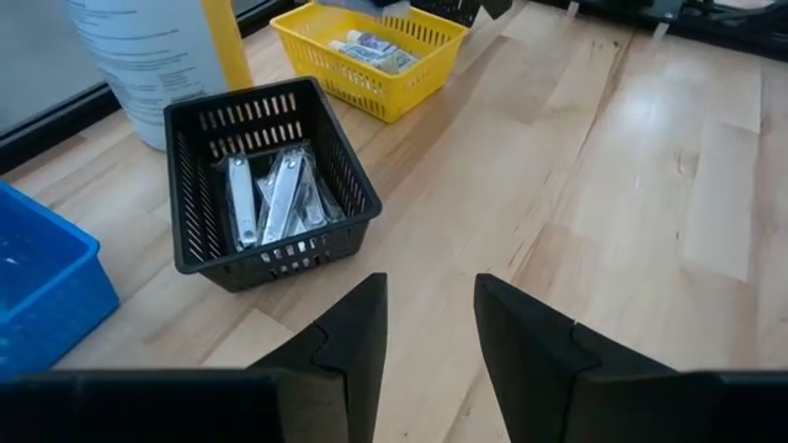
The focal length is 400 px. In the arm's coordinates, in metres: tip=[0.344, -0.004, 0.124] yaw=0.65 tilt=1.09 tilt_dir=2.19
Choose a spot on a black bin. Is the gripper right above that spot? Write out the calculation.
Black bin: at (198, 137)
Where the gripper would land: (400, 432)
Gap right in the image ~ -0.156 m
Gap up in the image ~ 0.194 m
Image right, in the arm's axes = (cos(yaw), sin(yaw)) = (cos(0.65), sin(0.65)) = (0.796, 0.605)
Image up, in the arm's axes = (-sin(yaw), cos(yaw)) = (-0.605, 0.796)
Move = gap right * image right + gap up * image up = -0.156 * (0.796, 0.605) + 0.194 * (-0.605, 0.796) = (-0.242, 0.060) m
Goal = tip + move = (0.344, -0.004) + (-0.242, 0.060) = (0.102, 0.056) m
Length of the move = sqrt((-0.242)**2 + 0.060**2) = 0.249 m
Lined up (within 0.02 m)? 0.249 >= 0.02, so no
